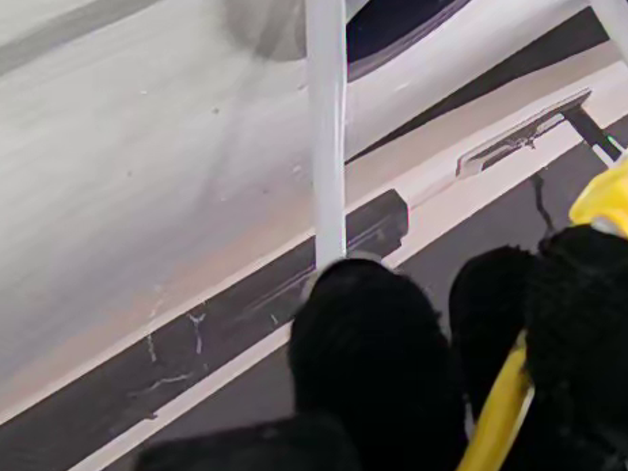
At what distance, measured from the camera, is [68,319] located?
18.95 inches

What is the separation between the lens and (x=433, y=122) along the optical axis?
2.434ft

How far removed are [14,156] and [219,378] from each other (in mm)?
326

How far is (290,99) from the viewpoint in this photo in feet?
1.38

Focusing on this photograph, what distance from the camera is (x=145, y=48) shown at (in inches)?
10.71

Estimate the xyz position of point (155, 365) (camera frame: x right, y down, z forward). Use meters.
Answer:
(-0.109, 0.095, 0.561)

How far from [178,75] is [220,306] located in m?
0.31

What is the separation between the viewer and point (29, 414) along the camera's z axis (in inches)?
20.73

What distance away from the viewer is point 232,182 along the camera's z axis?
1.562 feet

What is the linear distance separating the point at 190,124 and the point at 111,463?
27.9 cm

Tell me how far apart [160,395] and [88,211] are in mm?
231

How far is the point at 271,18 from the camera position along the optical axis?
31.8cm

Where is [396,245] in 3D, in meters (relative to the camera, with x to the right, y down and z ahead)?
(0.076, 0.009, 0.670)

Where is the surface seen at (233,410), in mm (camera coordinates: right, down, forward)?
(-57, 130, 564)

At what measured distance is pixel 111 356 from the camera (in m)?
0.55

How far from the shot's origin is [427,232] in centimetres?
68.8

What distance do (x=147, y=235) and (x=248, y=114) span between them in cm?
10.3
